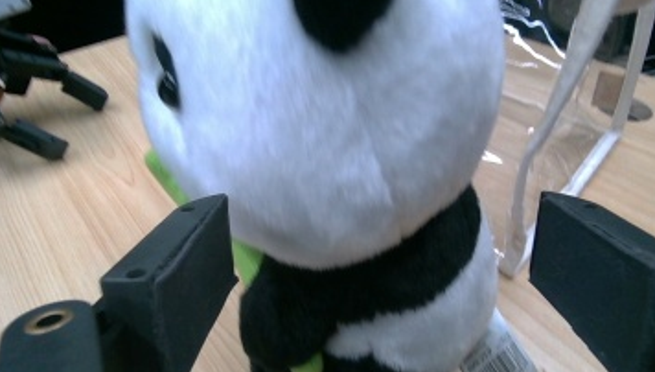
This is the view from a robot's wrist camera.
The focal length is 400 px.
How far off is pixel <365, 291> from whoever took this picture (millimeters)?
The depth is 137 mm.
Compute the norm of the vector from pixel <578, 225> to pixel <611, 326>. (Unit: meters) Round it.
Estimated: 0.02 m.
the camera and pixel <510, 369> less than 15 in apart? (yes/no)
Yes
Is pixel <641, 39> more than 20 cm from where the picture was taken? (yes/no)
Yes
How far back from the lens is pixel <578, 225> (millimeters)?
It's roughly 80 mm from the lens.
